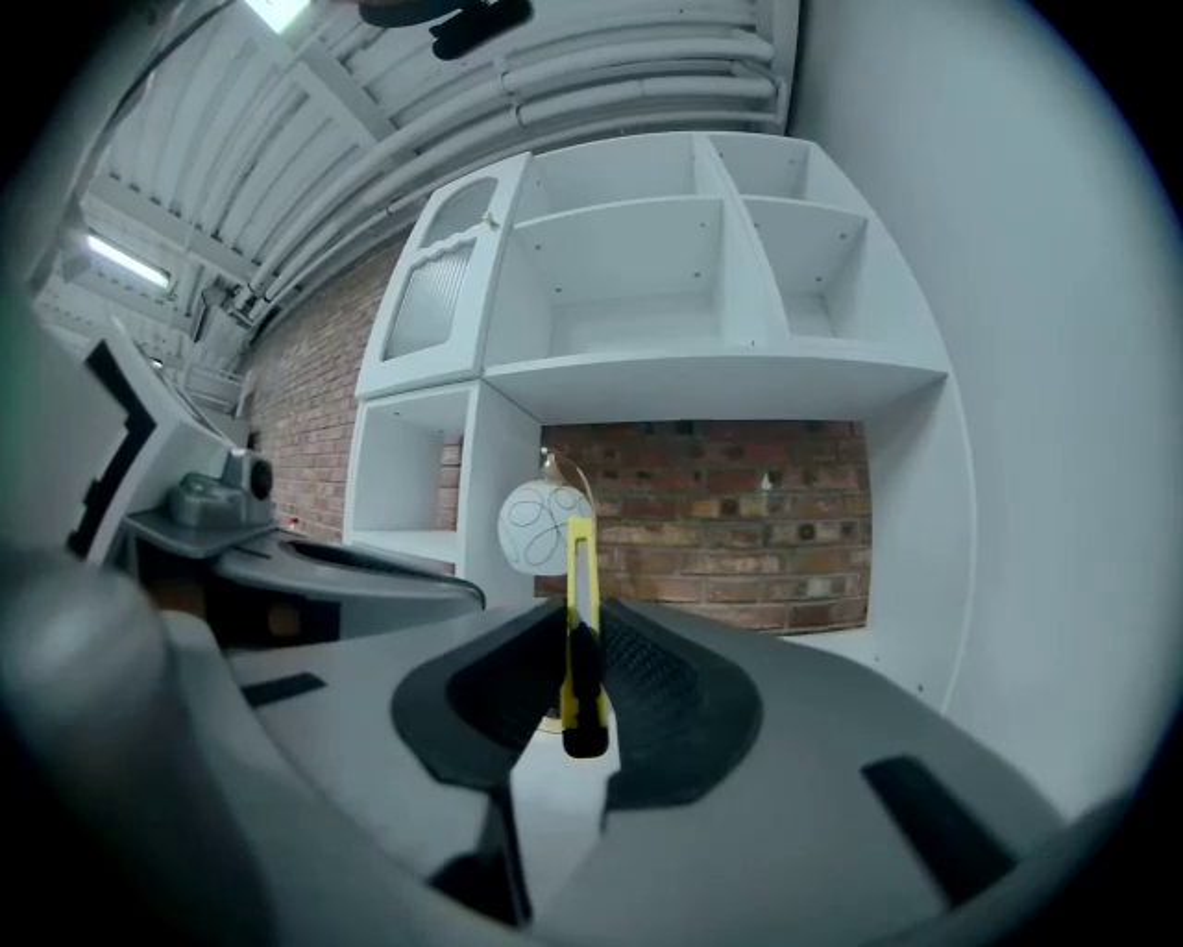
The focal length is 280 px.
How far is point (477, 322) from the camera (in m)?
0.37
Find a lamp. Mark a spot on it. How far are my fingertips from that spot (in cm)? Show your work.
Where the fingertips would meet: at (573, 592), depth: about 10.7 cm
Lamp: at (531, 520), depth: about 31.4 cm
Ahead = object depth - fingertip depth = 31.4 - 10.7 = 20.7 cm
Right of the fingertips: about -6.1 cm
Down from the fingertips: about 1.6 cm
Distance = sqrt(ahead^2 + right^2 + down^2) = sqrt(20.7^2 + (-6.1)^2 + 1.6^2) = 21.6 cm
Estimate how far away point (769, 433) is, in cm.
54.1
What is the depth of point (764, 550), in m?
0.51
